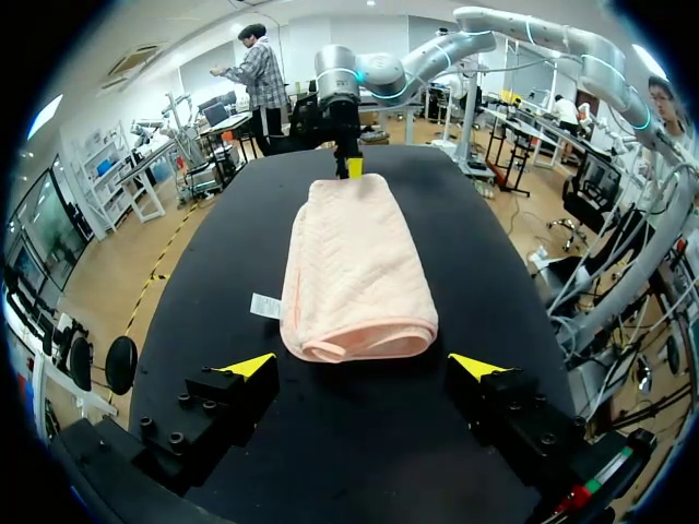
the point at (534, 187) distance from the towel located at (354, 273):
284.2 centimetres
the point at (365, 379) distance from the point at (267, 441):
13.9 centimetres
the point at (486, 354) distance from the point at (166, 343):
46.9 centimetres
